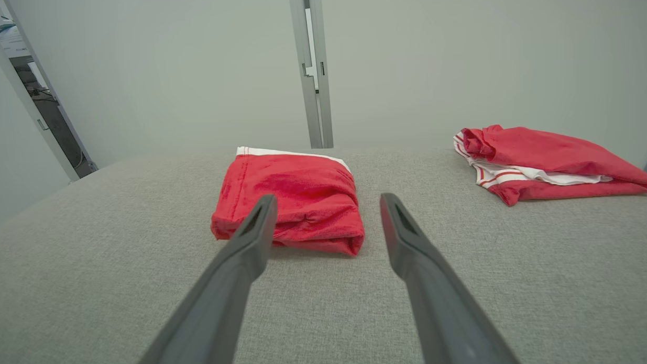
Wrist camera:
> Give me the range from the camera to pixel (479,243). No need to be exact. Spell it out.
twenty-six centimetres
> Tell me how far into the scene pixel (602,226) sits, measured from the camera. No need to be exact. Spell it out.
twenty-six centimetres
> Estimate the camera's range to pixel (120,201). No need to be exact. Spell it out.
forty-one centimetres
> nearer the camera? pixel (391,138) or pixel (368,27)
pixel (368,27)
> How far does the camera sit from pixel (84,153)? No need to be exact. Spell it out.
one hundred seven centimetres
> Depth reading at pixel (567,106)? No need to be exact. Spell it out.
sixty-eight centimetres
